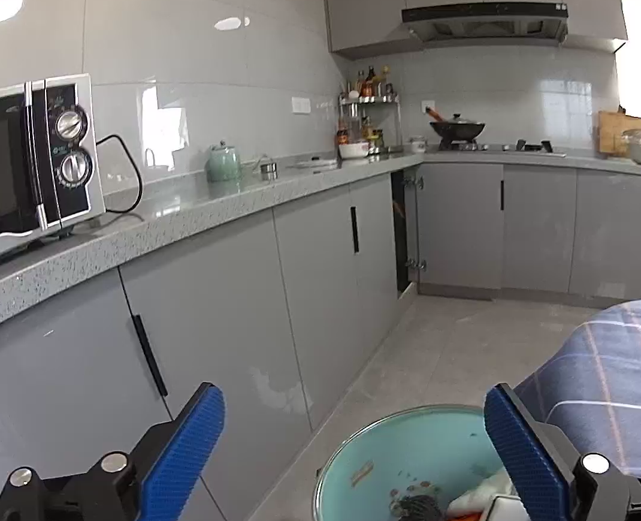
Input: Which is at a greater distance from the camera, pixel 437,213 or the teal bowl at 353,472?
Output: pixel 437,213
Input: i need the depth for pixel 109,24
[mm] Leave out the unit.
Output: 860
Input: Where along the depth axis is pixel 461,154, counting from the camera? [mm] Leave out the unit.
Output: 1670
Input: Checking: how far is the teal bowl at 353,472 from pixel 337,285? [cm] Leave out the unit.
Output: 78.8
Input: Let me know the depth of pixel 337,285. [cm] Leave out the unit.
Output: 109.8
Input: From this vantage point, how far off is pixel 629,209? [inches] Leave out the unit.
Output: 51.5
